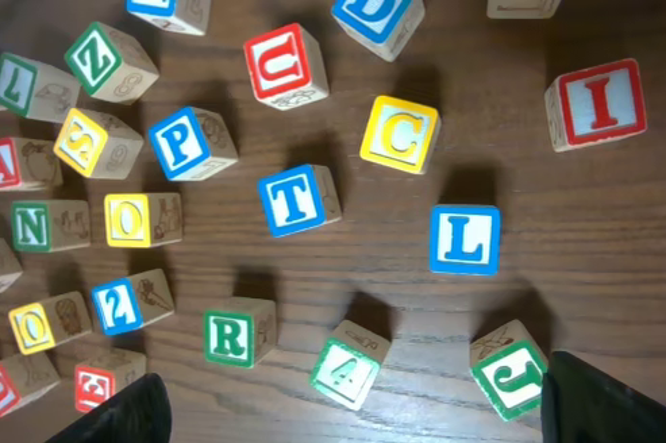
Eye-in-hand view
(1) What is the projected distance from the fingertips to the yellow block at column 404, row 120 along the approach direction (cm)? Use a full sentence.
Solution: Ignoring sideways offset, the yellow block at column 404, row 120 is ahead of the fingertips along the tool axis by 13.0cm.
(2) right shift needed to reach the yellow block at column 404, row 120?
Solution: Yes
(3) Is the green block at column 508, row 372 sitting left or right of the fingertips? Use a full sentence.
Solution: To reach the green block at column 508, row 372, the hand has to go right.
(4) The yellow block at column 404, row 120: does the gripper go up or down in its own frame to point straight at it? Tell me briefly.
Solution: It's up.
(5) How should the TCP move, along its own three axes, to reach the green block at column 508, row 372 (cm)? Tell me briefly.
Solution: You'd move 7.4cm right, 6.5cm down and 8.4cm forward.
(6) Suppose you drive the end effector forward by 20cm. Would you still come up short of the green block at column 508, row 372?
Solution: No
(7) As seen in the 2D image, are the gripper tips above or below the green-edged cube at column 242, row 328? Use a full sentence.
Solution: The gripper tips appear below the green-edged cube at column 242, row 328 in the 2D image.
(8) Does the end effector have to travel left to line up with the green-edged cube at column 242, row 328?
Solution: Yes
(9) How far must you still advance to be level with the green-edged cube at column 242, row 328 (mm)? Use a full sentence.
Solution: Along the gripper's pointing direction, the green-edged cube at column 242, row 328 lies ahead of the fingertips by 120mm.
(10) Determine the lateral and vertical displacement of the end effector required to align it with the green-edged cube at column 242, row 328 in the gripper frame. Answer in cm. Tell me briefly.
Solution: The gripper should go 5.5cm left and 6.8cm down.
